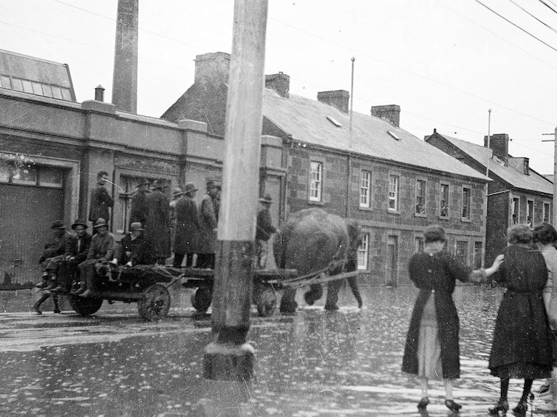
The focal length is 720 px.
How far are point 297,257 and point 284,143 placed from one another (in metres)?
12.8

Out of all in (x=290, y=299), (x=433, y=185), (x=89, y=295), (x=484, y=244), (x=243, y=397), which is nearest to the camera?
(x=243, y=397)

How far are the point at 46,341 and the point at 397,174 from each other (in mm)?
22713

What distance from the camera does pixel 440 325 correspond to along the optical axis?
21.1 feet

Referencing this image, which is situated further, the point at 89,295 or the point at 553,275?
the point at 89,295

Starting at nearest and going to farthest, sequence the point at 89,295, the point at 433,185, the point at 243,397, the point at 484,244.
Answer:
the point at 243,397 → the point at 89,295 → the point at 433,185 → the point at 484,244

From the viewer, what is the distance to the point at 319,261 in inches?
581

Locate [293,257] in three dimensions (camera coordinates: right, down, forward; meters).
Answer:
(0.31, 1.01, 14.64)

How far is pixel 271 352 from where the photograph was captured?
9.08 metres

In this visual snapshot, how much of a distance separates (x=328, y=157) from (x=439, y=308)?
2103 centimetres

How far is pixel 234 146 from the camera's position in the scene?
22.6 feet

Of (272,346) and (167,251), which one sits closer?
(272,346)

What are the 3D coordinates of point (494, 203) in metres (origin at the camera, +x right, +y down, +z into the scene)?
(12.76, -0.30, 42.24)

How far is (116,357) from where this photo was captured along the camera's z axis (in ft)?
27.1

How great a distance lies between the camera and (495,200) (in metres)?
42.3

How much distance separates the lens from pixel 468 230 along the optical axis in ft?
120

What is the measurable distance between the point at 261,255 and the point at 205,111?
728 inches

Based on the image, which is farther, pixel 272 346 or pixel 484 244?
pixel 484 244

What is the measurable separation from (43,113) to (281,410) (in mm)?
16893

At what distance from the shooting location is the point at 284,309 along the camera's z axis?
14.1 metres

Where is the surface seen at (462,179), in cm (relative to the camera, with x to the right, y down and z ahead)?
(924, -146, 3593)

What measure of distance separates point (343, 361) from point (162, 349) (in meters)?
2.24

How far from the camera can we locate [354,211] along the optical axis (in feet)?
90.7
